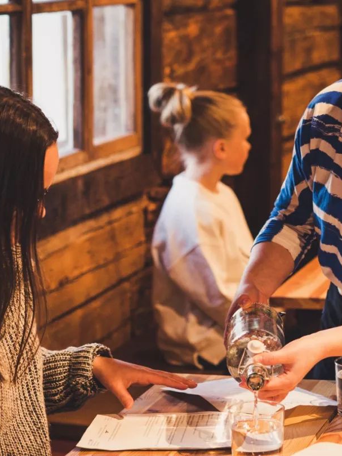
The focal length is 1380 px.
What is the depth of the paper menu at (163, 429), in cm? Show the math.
Opposite edges: (84, 433), (230, 430)
Physical span ≈ 22.2 cm
Apparent span = √((230 - 84)² + (433 - 430)²) = 146 px
Distance = focal length · physical span / apparent span = 1380 · 22.2 / 146 = 209.8 cm
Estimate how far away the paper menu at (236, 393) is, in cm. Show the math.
Opposite edges: (163, 388), (335, 405)
Physical span ≈ 27.9 cm
Apparent span = √((335 - 163)² + (405 - 388)²) = 173 px
Distance = focal length · physical span / apparent span = 1380 · 27.9 / 173 = 222.6 cm
